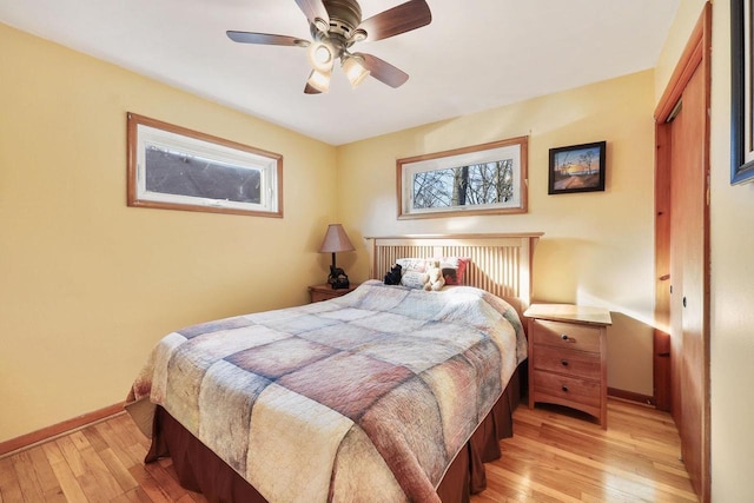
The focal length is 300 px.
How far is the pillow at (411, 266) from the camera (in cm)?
277.5
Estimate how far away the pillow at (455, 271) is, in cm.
266.2
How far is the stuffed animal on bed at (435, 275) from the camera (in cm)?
258.2
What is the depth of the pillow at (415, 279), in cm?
263.5
